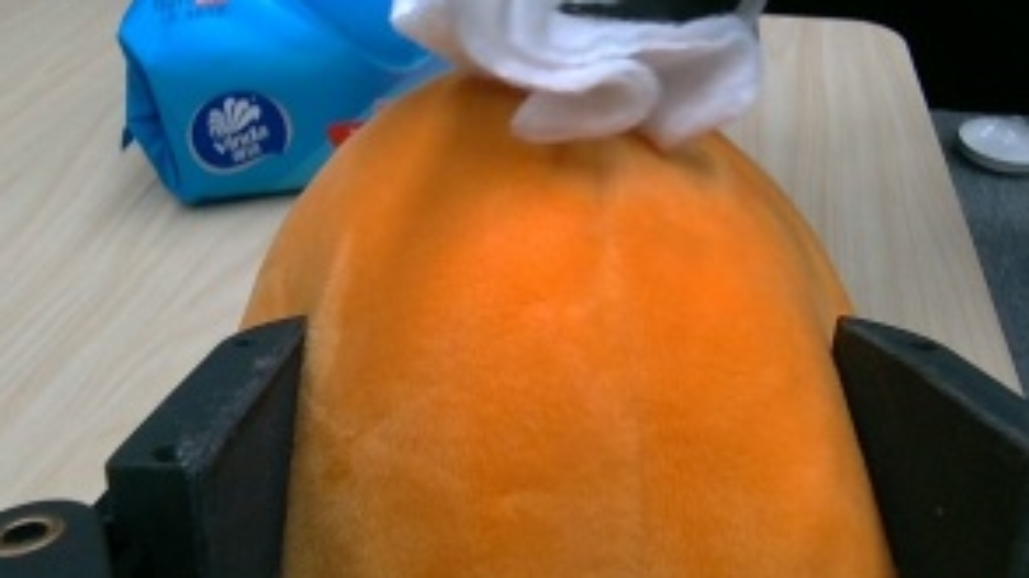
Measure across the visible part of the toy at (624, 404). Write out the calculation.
True size ~ 5.7 cm
Edges: (299, 404), (841, 404)
Size in pixels = 841 - 299 = 542 px
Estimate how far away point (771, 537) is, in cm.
6.7
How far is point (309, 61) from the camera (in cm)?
26.4
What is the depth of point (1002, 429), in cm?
6.5
